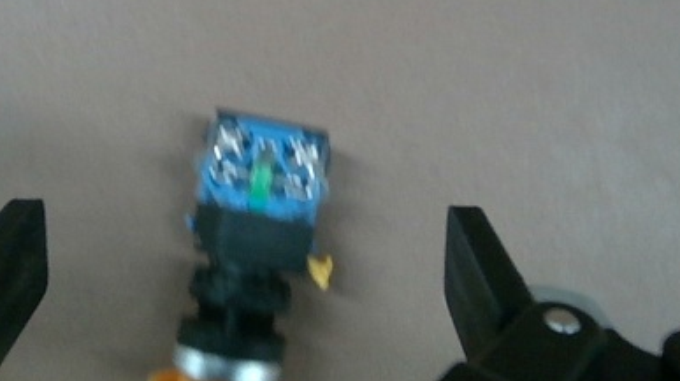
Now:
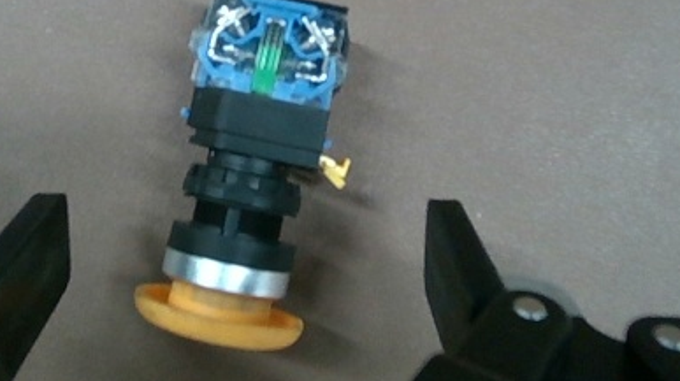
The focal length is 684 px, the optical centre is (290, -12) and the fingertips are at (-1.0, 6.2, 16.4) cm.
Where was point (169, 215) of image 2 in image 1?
[177, 315]
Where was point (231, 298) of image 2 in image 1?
out of view
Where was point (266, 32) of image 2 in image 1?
[259, 154]
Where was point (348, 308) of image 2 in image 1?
out of view
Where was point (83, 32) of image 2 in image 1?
[97, 143]
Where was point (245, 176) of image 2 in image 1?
[242, 283]
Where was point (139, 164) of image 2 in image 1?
[150, 268]
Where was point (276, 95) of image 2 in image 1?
[269, 209]
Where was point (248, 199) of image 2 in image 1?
[245, 302]
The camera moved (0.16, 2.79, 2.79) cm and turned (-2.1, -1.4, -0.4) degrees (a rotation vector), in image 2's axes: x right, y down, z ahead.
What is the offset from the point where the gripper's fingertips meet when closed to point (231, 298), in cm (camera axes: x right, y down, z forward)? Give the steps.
In image 1: out of view, so can't triangulate
Depth by eye ~ 14.2 cm
Right of the camera = (x - centre x) * depth / focal length = (231 - 290) * 14.2 / 684 = -1.2 cm
Down from the camera = (y - centre y) * depth / focal length = (298 - (-12)) * 14.2 / 684 = 6.4 cm
From the fingertips = (right, down, depth) - fingertips = (-1.2, 6.4, 14.2) - (-1.0, 6.2, 16.4) = (-0.2, 0.2, -2.2) cm
Is that point where the fingertips would close? yes
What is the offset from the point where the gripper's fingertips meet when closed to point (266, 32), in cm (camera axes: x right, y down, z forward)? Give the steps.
In image 1: (259, 154)
Lens distortion: small
Without the rotation = (259, 154) rotated by (2.1, 1.4, 0.4) degrees = (275, 127)
Disparity in y = 127 - 32 = 95 px
Pixels from centre = 127 - (-12) = 139 px
Depth = (focal length * move down - pixels from centre * move ahead) / disparity = (684 * 2.79 - 139 * 2.79) / 95 = (1908.36 - 387.81) / 95 = 1520.55 / 95 = 16.0 cm
Right of the camera = (x - centre x) * depth / focal length = (266 - 290) * 16.0 / 684 = -0.6 cm
Down from the camera = (y - centre y) * depth / focal length = (32 - (-12)) * 16.0 / 684 = 1.0 cm
From the fingertips = (right, down, depth) - fingertips = (-0.6, 1.0, 16.0) - (-1.0, 6.2, 16.4) = (0.4, -5.2, -0.4) cm
Is that point where the fingertips would close? no
